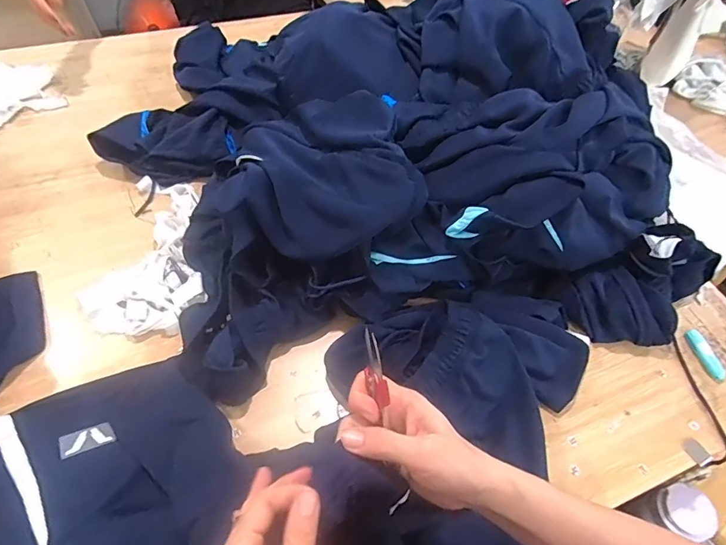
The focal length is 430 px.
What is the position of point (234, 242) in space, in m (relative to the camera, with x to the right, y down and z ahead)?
(-0.163, -0.039, 0.555)

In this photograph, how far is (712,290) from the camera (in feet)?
1.972

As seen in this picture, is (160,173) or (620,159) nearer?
(620,159)

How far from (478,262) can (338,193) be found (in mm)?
210

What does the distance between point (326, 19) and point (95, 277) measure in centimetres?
51.1

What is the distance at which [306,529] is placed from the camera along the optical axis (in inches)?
10.81

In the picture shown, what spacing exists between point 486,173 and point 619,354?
0.296m

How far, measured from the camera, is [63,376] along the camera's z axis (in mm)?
551

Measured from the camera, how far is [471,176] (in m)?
0.525

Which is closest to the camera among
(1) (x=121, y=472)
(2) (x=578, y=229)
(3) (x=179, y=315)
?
(1) (x=121, y=472)

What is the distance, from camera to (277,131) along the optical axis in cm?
58.9

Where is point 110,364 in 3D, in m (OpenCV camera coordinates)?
(-0.314, 0.115, 0.556)

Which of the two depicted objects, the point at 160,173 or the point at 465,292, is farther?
the point at 160,173

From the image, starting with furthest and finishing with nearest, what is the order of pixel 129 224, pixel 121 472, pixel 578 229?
pixel 129 224, pixel 578 229, pixel 121 472

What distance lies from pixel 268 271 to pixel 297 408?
0.571 feet

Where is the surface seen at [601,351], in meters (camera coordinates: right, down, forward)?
(0.314, 0.103, 0.553)

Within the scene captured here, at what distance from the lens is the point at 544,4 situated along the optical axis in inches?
23.02

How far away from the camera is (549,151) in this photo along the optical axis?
505mm

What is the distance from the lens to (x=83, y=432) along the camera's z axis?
50.1cm

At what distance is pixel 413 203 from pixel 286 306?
0.206 metres

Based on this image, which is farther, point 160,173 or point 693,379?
point 160,173

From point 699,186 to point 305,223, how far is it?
737 millimetres

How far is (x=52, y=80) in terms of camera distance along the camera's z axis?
2.807 feet
